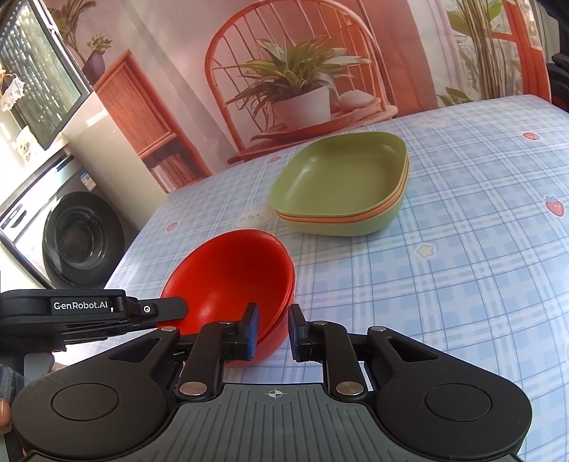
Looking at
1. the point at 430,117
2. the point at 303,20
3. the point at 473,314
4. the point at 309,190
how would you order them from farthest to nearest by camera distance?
the point at 303,20, the point at 430,117, the point at 309,190, the point at 473,314

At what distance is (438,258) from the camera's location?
0.188 m

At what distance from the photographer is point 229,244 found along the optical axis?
0.662ft

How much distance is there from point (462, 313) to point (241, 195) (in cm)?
36.0

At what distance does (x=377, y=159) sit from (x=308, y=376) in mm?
242

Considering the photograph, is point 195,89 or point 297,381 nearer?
point 297,381

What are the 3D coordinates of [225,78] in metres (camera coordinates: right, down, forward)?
(-0.113, -0.403, 0.532)

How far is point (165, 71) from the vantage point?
0.521 meters

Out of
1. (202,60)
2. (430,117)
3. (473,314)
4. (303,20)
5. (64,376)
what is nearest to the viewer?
(64,376)

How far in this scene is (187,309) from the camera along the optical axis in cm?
19.8

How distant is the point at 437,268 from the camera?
0.182 metres

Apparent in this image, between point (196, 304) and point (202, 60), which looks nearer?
point (196, 304)

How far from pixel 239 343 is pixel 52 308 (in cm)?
10.4

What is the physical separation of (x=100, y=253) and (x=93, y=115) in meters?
0.702

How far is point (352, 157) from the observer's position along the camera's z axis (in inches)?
11.88

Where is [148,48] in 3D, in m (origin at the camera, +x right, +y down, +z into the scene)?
(-0.312, -0.501, 0.470)

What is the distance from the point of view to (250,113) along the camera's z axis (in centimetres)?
59.6

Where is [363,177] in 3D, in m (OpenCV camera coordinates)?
(0.104, -0.080, 0.282)

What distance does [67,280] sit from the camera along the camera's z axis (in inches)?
37.43

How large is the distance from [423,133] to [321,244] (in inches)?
9.89

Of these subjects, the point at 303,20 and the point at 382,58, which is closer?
the point at 303,20

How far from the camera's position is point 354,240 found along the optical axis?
0.808ft

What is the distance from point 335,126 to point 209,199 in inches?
13.85
